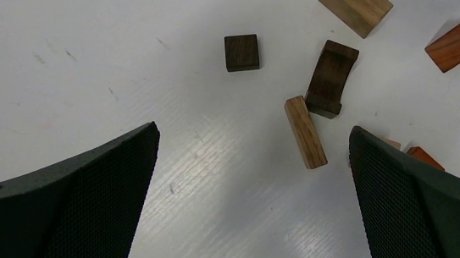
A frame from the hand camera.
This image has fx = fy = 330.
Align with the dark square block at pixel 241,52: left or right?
left

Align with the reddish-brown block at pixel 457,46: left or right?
right

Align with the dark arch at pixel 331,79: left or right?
right

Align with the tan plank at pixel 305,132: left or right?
right

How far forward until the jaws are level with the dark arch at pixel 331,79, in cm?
11.7 cm

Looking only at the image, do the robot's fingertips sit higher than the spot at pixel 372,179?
yes

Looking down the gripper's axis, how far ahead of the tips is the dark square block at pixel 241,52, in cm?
13.5 cm

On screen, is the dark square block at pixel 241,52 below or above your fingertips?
above

